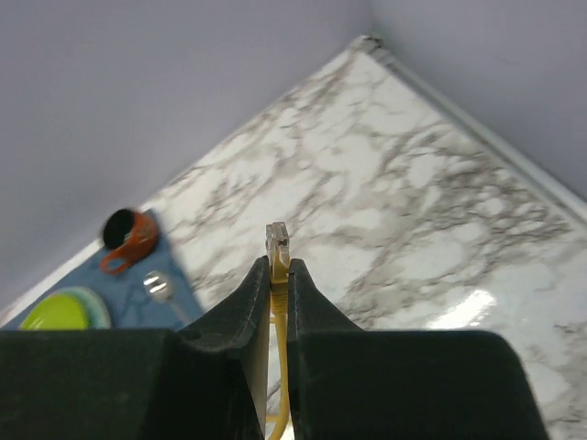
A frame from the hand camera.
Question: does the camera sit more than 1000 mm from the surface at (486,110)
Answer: No.

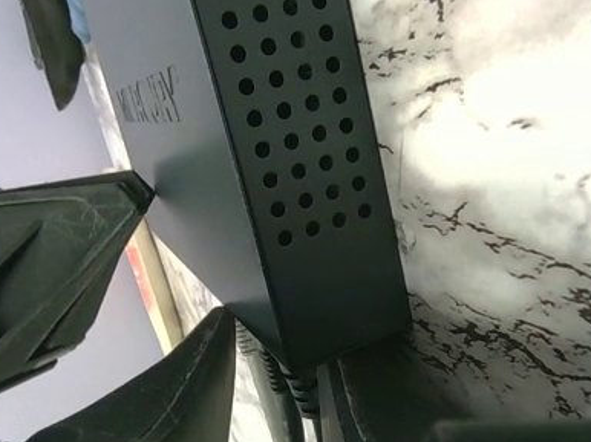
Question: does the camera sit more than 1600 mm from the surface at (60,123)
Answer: No.

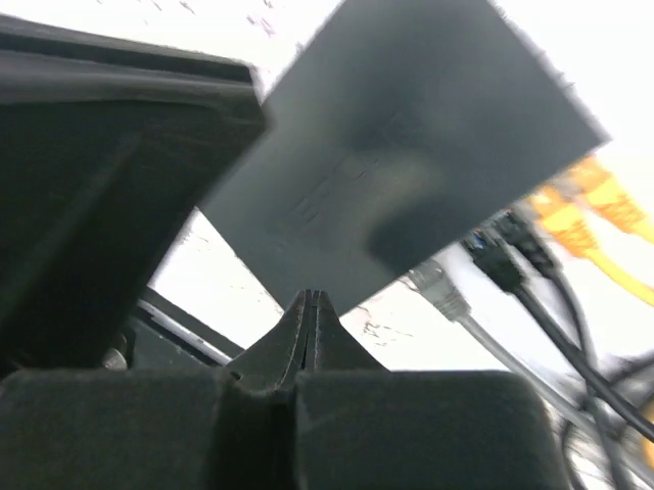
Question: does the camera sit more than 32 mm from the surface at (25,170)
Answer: Yes.

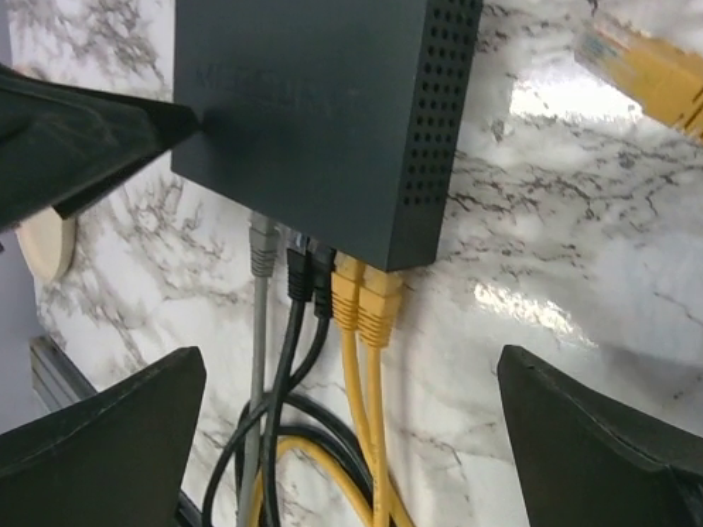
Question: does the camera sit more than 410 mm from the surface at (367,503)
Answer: No.

